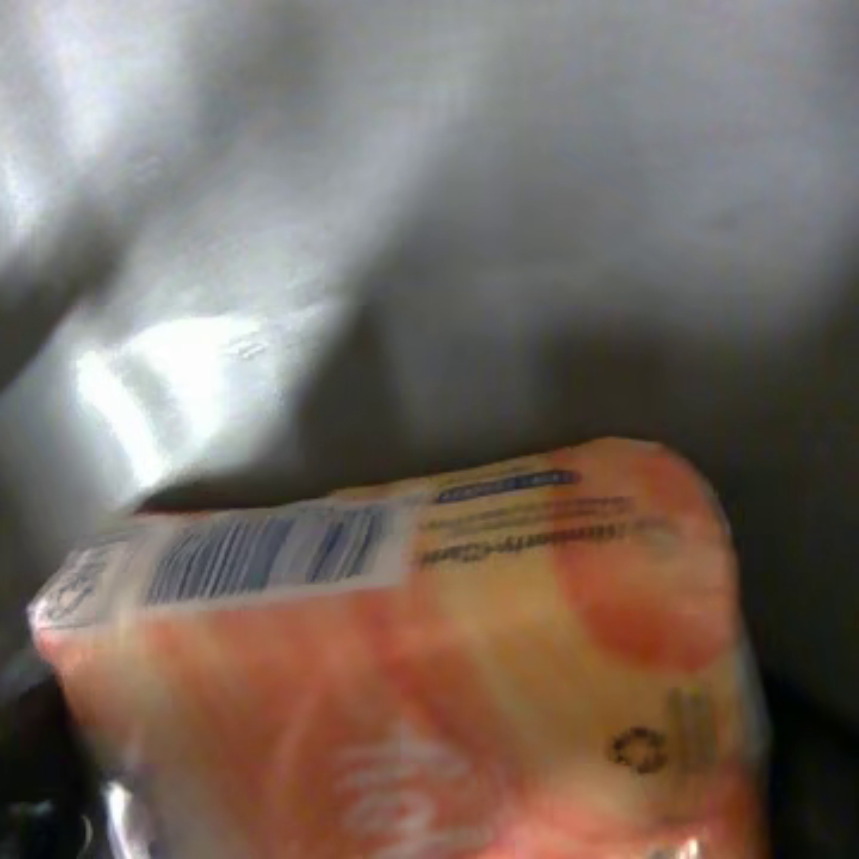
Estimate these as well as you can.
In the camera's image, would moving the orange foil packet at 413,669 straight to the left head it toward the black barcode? yes
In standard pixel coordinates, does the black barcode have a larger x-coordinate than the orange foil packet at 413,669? no
